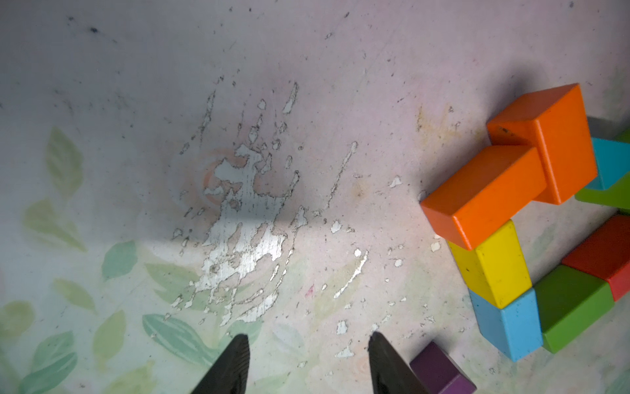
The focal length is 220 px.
- If I'm the end effector, what's the offset to the purple cube from my fingertips? (in centimetres) No need to be exact. Don't use digits.
- Right by ten centimetres, down by ten centimetres, forward by four centimetres.
- Is the green brick at <569, 315> beyond where the jaws end up after a 10 centimetres advance along their pointing direction?
- No.
- For alignment with the green brick at <569, 315>, what lateral step should the arm take? (in centimetres) No need to be exact. Don't use digits.
- Right by twenty centimetres.
